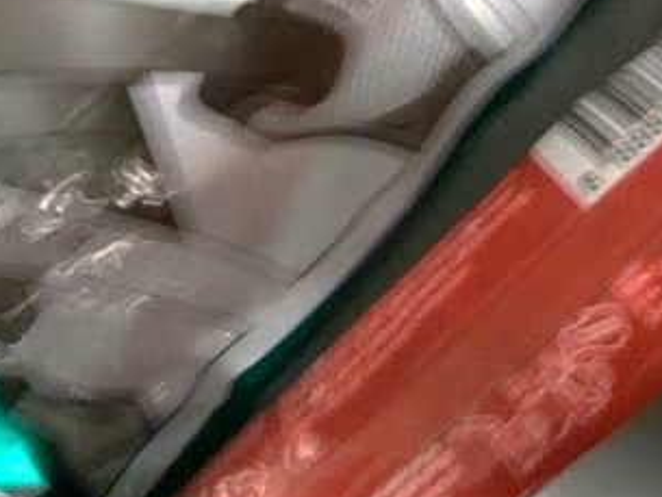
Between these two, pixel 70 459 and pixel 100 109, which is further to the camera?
pixel 70 459

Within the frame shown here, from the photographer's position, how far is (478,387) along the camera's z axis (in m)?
0.073

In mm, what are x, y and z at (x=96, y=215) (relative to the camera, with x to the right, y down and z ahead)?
(-21, -3, 68)

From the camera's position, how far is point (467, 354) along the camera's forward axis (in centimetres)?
7.3

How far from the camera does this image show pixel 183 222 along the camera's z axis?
0.235 ft

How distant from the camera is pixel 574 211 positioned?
7.1cm

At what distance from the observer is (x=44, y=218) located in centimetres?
6.6

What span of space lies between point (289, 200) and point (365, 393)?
23 millimetres

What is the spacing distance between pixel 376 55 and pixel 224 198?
0.020 m

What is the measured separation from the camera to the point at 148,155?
6.6cm

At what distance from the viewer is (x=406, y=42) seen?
0.067 m

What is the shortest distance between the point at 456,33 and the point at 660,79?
22 millimetres

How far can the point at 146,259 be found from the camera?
7.2 cm

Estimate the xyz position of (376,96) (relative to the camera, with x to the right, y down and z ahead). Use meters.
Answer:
(0.005, -0.015, 0.070)

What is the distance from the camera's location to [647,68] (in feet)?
0.232

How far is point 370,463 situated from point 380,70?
0.137ft

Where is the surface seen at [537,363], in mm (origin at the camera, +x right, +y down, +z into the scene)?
(21, 12, 71)

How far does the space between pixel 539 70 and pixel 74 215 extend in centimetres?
5.0
